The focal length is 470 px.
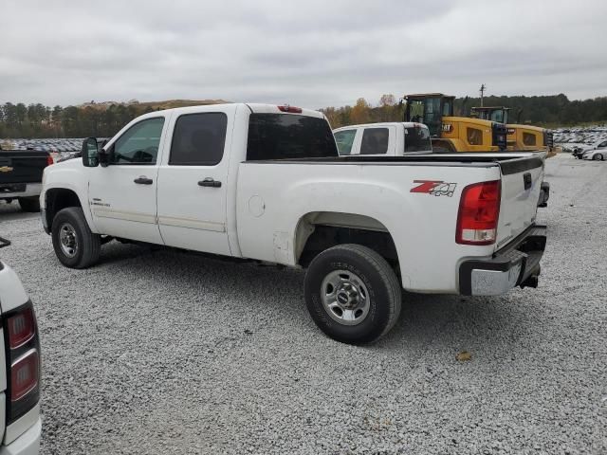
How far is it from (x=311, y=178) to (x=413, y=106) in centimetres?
1507

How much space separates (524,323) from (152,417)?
326cm

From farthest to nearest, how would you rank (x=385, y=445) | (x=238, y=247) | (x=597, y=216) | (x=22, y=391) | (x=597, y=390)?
(x=597, y=216)
(x=238, y=247)
(x=597, y=390)
(x=385, y=445)
(x=22, y=391)

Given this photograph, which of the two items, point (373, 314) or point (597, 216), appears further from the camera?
point (597, 216)

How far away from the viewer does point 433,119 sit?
17531mm

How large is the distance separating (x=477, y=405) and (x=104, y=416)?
236cm

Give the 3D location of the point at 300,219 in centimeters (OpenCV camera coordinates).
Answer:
(-3, -7, 393)

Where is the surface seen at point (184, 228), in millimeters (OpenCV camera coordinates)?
(-1208, 14, 4738)

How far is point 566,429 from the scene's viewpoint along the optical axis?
8.90 feet

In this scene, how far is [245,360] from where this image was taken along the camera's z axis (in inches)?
142

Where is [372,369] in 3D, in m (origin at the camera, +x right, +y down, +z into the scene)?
(0.51, 1.05, 3.47)

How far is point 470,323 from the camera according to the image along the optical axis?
428cm

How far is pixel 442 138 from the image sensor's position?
1644cm

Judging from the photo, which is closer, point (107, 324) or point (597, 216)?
point (107, 324)

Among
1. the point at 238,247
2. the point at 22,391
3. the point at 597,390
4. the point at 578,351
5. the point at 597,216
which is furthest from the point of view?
the point at 597,216

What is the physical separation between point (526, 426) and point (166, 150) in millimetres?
4033

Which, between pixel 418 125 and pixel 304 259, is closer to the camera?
pixel 304 259

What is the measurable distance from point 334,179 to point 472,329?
187 centimetres

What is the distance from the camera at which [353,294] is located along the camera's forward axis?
3766 millimetres

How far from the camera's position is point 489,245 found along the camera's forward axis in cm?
320

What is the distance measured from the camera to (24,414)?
1771 mm

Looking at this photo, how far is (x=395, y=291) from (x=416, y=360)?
57 cm

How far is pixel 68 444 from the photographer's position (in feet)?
8.73
